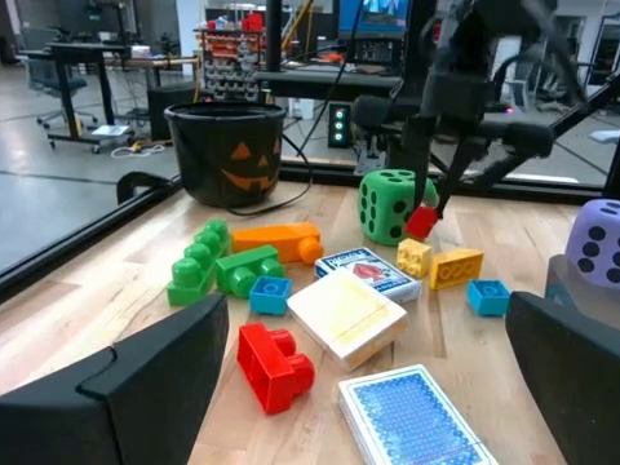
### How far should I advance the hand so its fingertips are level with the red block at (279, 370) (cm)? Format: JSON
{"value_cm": 14.0}

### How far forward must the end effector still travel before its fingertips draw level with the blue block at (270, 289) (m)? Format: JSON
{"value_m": 0.262}

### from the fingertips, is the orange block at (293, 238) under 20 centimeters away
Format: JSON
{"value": false}

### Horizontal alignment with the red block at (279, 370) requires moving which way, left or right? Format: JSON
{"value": "left"}

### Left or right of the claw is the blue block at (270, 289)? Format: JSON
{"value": "left"}

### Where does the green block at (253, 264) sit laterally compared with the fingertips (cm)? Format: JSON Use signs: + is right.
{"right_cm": -9.2}

